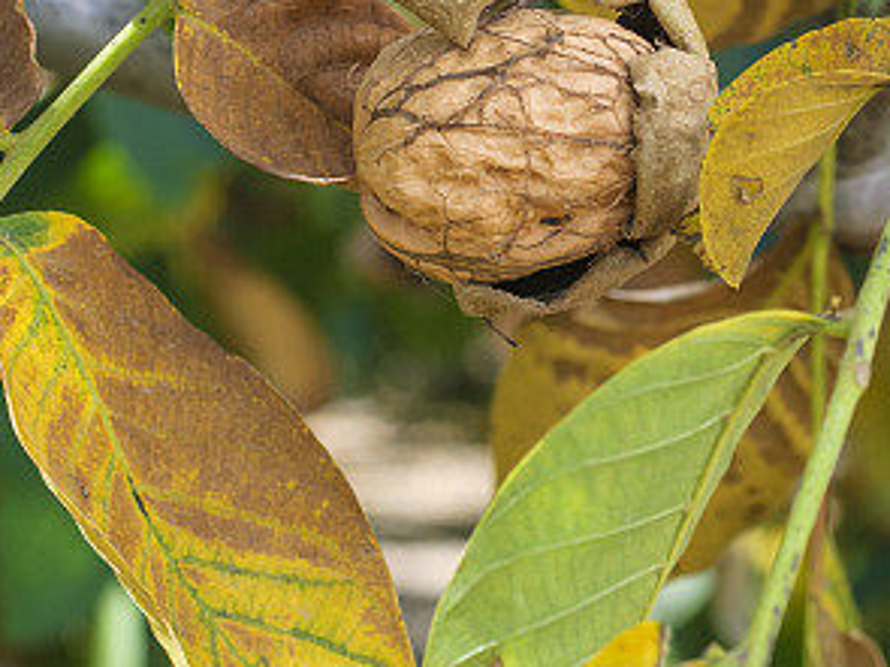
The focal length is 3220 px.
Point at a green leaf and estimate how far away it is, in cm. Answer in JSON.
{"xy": [586, 535], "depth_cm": 36.0}
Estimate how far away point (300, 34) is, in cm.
40.3
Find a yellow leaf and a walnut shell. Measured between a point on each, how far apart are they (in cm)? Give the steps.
Yellow leaf: at (212, 532), depth ≈ 37.6 cm
Walnut shell: at (502, 146), depth ≈ 37.4 cm
Offset across the image ≈ 5.6 cm
Depth offset = 37.6 − 37.4 = 0.2 cm
Distance = √(offset across the image² + depth offset²) = √(5.6² + 0.2²) = 5.6 cm
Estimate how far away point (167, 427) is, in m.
0.380
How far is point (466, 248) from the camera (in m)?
0.382
